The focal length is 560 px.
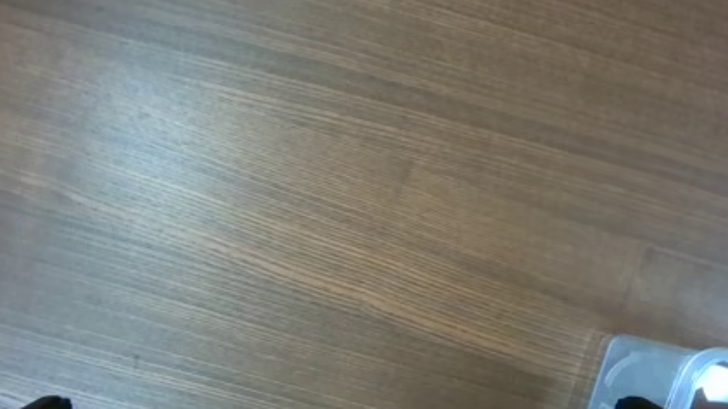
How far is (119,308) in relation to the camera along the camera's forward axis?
345mm

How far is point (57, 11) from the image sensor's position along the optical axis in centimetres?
35.0

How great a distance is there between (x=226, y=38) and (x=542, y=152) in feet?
0.70

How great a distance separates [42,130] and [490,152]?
0.931 feet

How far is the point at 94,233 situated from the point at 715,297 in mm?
402

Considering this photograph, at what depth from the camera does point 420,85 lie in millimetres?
362

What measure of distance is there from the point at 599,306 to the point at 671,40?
0.591ft

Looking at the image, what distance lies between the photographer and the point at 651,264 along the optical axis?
367 millimetres

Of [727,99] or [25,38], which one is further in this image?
[727,99]

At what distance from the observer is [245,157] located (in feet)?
1.16

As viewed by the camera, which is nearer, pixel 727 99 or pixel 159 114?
pixel 159 114

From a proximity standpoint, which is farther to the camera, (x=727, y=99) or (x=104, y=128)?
(x=727, y=99)

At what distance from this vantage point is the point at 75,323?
34.3 cm

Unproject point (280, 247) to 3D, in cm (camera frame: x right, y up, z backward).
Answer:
(-5.3, -2.7, -35.2)

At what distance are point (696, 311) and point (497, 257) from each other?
5.38 inches

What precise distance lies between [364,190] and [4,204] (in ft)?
0.74

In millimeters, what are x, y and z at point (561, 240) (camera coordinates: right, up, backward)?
(127, -24, -364)

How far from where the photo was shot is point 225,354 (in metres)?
0.35

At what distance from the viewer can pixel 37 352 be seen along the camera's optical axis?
1.117 ft

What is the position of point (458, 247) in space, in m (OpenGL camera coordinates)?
(0.060, -0.028, -0.359)

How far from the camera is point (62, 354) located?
0.34 metres
